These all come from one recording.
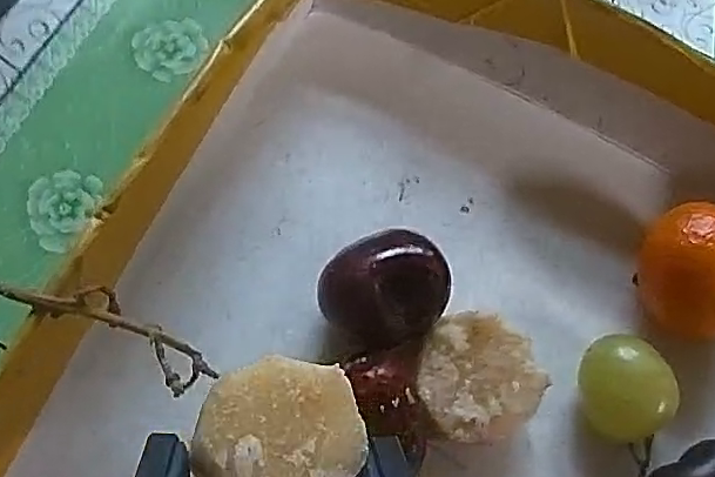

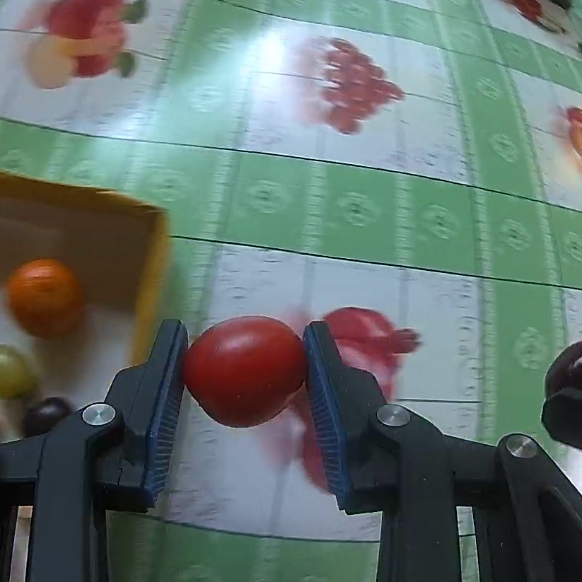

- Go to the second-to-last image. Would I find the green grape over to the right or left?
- right
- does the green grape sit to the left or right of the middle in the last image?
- left
